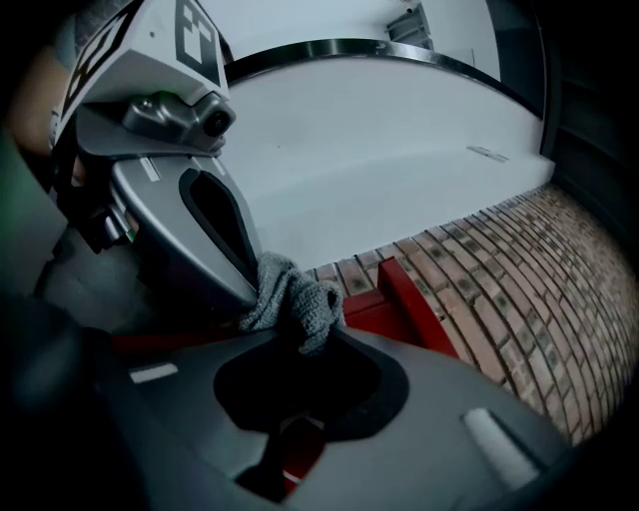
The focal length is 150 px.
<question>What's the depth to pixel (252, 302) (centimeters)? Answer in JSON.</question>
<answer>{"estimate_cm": 8.2}</answer>
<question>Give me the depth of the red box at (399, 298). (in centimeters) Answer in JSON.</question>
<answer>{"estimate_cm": 10.0}</answer>
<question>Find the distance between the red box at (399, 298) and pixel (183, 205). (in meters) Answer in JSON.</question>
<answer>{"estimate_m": 0.143}</answer>
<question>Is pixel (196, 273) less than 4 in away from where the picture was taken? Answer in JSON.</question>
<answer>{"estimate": true}</answer>
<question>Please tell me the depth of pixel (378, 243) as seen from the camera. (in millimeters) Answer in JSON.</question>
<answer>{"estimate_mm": 401}</answer>
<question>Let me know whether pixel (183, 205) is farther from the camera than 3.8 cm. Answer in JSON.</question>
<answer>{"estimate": true}</answer>
